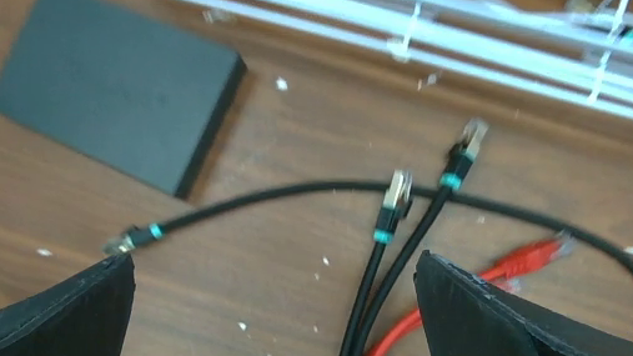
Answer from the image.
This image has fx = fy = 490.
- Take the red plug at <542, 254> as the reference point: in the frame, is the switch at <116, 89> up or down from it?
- up
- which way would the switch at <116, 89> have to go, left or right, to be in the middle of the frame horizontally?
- right
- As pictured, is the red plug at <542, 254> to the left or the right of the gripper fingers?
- right
